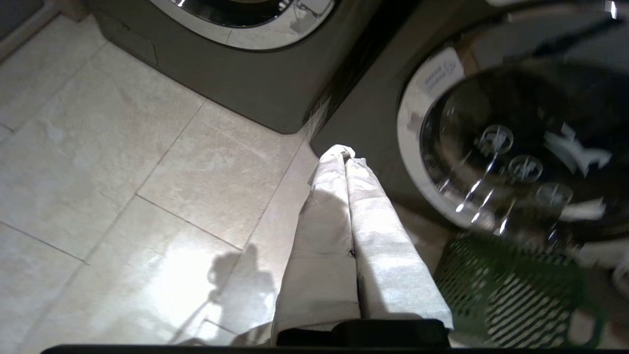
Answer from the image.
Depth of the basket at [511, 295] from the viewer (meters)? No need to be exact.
Depth: 1.09 meters.
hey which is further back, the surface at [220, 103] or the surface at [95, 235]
The surface at [220, 103] is the more distant one.
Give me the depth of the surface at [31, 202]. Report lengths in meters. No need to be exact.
0.86 meters.
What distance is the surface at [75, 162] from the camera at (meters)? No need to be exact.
Around 0.91 meters.
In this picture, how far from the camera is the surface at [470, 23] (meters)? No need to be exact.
The depth is 0.50 meters.
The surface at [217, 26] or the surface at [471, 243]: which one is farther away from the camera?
The farther one is the surface at [471, 243].
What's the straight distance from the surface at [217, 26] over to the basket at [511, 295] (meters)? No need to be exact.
Looks like 1.22 meters.
